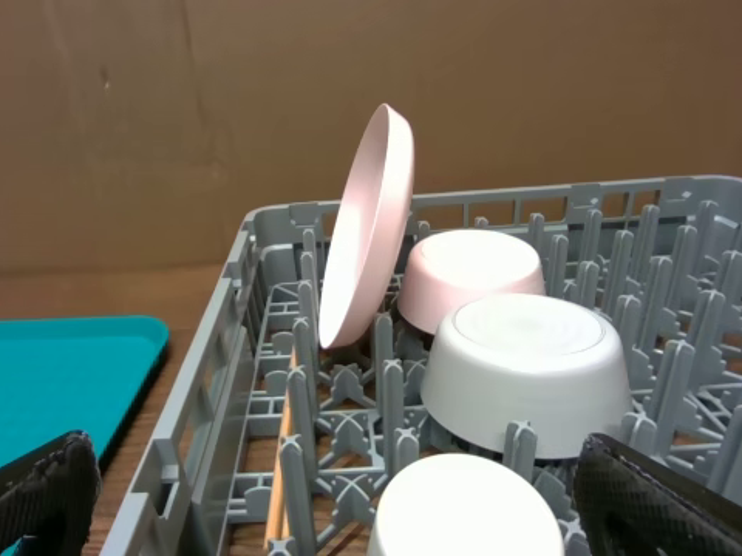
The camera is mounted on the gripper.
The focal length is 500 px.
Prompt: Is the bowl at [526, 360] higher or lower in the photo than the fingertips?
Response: Higher.

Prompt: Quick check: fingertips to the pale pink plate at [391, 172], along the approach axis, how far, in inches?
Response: 8.7 in.

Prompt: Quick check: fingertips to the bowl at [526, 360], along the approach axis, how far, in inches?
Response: 5.4 in.

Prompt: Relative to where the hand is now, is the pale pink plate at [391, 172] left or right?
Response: Right.

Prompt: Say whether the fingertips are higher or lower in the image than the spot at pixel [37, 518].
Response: Higher.

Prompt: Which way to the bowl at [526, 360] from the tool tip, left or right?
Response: Right.

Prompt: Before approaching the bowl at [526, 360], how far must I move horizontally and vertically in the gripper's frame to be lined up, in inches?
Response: 3.7 in to the right and 2.8 in down.

